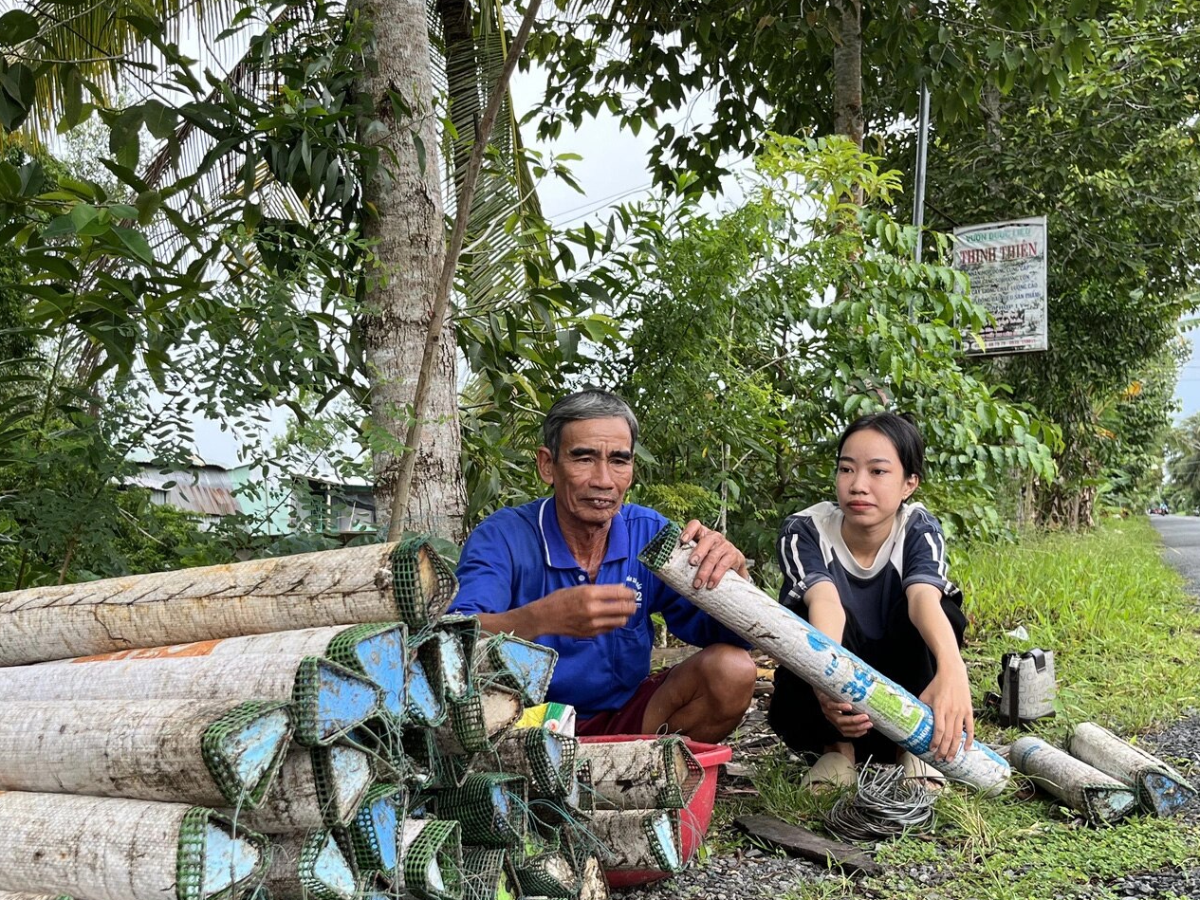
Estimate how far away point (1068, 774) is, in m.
3.447
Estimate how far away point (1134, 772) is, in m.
3.520
